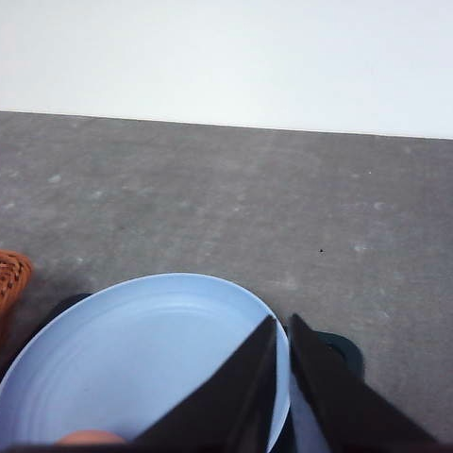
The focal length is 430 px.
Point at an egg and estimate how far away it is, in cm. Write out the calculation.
Pixel: (89, 437)
Edge pixels: (62, 437), (121, 437)
Size in the image = 121 - 62 = 59 px
Real size ~ 3.5 cm
Distance from the camera = focal length * real size / size in the image = 430 * 3.5 / 59 = 25.5 cm
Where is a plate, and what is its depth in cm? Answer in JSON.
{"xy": [142, 350], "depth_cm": 33.8}
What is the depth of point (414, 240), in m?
0.457
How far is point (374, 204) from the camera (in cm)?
51.4
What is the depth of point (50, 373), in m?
0.317
